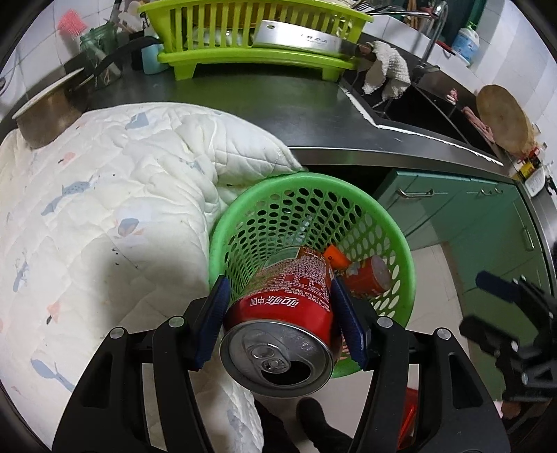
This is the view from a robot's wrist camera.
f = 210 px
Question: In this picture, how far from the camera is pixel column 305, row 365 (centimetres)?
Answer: Seen from the camera, pixel column 305, row 365 lies at a depth of 8.2 centimetres.

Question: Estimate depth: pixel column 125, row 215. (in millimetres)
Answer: The camera is separated from pixel column 125, row 215 by 157 millimetres.

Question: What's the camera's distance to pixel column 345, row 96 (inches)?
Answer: Pixel column 345, row 96 lies at roughly 13.7 inches from the camera.

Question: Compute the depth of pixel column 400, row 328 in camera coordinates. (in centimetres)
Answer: Pixel column 400, row 328 lies at roughly 6.8 centimetres from the camera.

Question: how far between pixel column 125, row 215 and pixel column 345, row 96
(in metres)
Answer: Pixel column 125, row 215 and pixel column 345, row 96 are 0.405 metres apart.

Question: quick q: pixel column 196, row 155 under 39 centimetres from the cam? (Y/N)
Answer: Y

